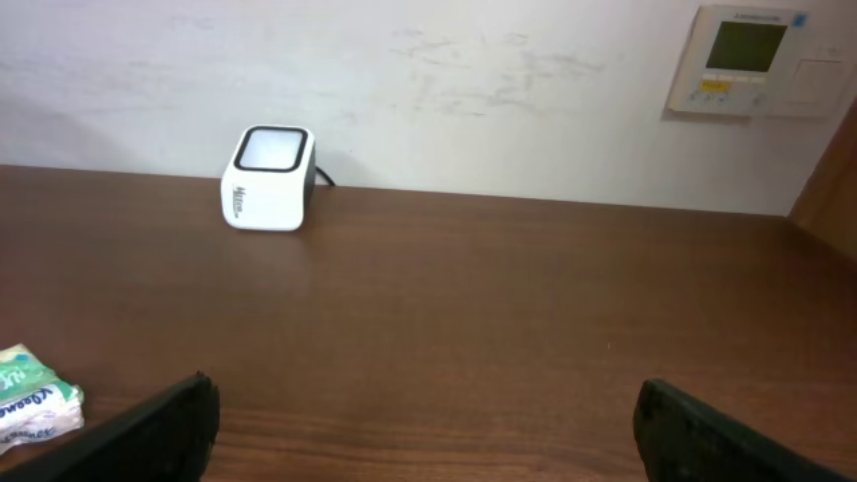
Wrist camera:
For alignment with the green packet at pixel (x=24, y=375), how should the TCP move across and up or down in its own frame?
Left 0.240 m, down 0.110 m.

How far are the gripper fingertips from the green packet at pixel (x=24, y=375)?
0.293 m.

